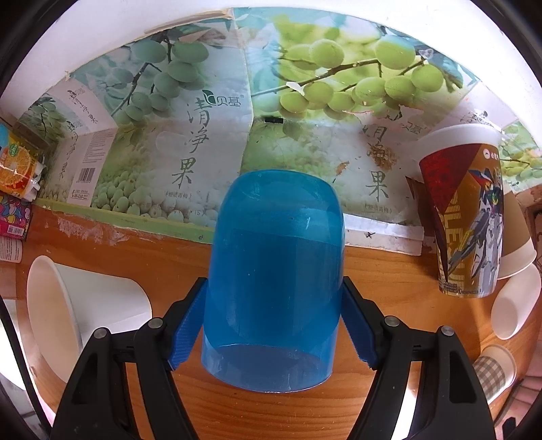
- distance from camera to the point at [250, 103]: 144 millimeters
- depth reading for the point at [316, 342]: 84 millimeters
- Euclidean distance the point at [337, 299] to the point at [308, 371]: 39 millimeters
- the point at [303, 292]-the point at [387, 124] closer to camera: The point at [303, 292]
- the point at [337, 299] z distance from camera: 96 millimeters
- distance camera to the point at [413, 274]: 135 millimeters
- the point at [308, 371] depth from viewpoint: 82 millimeters
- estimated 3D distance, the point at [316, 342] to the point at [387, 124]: 166 millimeters
